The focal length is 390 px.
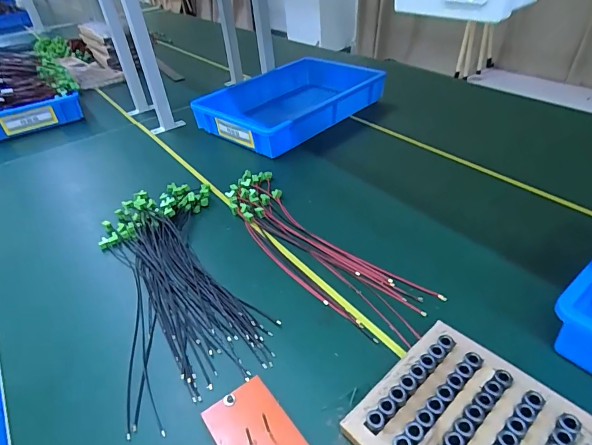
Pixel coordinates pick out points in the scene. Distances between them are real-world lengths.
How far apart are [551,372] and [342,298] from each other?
0.824 ft

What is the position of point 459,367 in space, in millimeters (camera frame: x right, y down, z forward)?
(170, 150, 408)

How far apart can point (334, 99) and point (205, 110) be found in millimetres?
291

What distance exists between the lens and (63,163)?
3.017 ft

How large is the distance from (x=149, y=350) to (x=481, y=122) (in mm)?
1045

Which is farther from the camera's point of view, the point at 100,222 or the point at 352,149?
the point at 352,149

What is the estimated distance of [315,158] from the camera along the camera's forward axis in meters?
0.834

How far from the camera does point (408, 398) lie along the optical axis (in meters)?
0.394

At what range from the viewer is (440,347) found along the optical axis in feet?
1.410

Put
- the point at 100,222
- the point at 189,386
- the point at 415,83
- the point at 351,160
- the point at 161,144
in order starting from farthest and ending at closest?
the point at 415,83, the point at 161,144, the point at 351,160, the point at 100,222, the point at 189,386

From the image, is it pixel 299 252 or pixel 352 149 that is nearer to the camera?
pixel 299 252

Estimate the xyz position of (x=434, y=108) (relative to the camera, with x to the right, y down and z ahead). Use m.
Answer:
(0.383, -0.313, 1.083)

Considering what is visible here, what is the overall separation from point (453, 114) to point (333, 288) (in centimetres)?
77.6

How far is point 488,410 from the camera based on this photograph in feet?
1.228

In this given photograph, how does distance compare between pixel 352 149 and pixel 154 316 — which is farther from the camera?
pixel 352 149

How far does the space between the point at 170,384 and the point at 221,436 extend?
92 millimetres

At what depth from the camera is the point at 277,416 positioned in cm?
40.6

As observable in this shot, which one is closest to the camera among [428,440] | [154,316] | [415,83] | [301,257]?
[428,440]

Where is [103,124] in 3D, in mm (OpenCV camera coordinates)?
(-490, -248, 999)

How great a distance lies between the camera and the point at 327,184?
0.749m

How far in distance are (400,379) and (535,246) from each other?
14.71 inches

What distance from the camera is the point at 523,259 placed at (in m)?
0.625

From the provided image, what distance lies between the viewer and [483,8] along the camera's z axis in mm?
248
